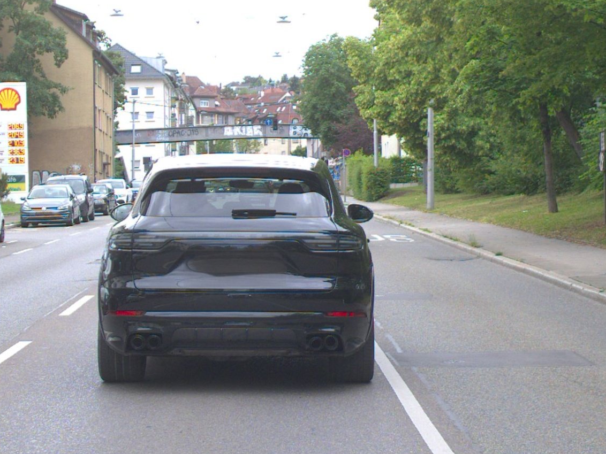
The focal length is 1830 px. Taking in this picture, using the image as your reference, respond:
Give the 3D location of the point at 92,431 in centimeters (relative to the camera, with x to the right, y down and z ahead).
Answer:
(-126, 122, 1101)

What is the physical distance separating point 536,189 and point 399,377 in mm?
48412

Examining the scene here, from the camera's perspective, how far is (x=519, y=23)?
138 feet

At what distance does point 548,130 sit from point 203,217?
44088 millimetres

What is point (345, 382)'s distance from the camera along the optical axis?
1280cm

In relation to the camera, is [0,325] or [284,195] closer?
[284,195]

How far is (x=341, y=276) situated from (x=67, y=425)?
217 cm

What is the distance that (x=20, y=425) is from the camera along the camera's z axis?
1109 centimetres

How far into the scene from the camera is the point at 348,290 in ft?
39.8

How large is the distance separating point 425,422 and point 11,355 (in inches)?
202

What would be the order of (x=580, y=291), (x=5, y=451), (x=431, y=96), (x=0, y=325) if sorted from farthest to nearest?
(x=431, y=96) > (x=580, y=291) > (x=0, y=325) > (x=5, y=451)

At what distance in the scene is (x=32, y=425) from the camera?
11116 millimetres

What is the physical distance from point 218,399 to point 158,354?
0.63 m

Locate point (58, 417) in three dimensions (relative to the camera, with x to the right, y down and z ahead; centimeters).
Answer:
(-153, 119, 1145)

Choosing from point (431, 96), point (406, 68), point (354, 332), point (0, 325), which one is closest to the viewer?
point (354, 332)

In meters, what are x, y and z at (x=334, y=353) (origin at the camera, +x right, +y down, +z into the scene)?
(0.21, 0.84, 12.35)

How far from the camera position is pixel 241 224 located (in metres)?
12.2

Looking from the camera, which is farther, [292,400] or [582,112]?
[582,112]

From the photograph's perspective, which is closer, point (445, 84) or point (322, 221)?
point (322, 221)

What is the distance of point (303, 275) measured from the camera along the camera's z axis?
12.1 metres

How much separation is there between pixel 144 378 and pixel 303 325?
1294 millimetres

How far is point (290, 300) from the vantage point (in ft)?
39.8

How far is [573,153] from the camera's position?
57525mm
